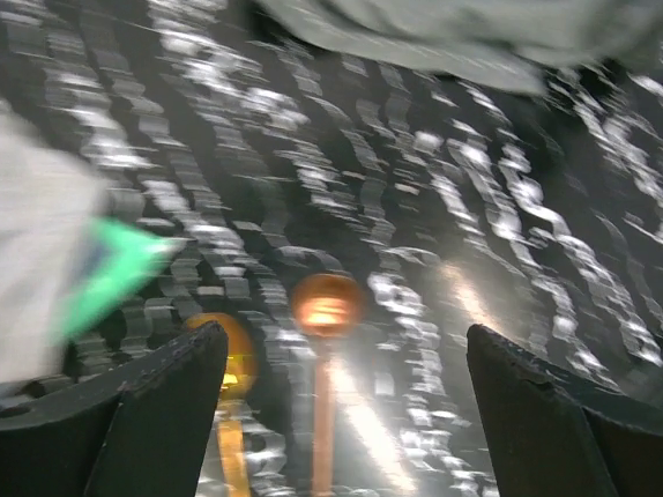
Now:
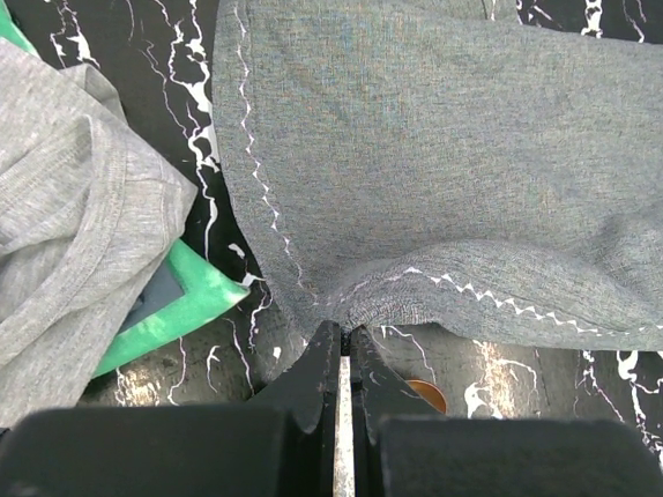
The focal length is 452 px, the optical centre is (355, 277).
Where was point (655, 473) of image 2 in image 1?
on the gripper
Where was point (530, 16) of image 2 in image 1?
out of view
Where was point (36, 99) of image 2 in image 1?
out of view
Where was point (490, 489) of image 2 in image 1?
on the gripper
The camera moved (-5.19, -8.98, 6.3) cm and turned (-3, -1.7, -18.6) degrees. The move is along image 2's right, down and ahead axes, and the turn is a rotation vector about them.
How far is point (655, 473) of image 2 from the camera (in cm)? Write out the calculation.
Same point in image 1: it moves with the camera, so can't triangulate
Estimated depth ≈ 3.2 cm
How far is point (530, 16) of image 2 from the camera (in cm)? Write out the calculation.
Same point in image 1: out of view, so can't triangulate
Estimated depth ≈ 34.8 cm
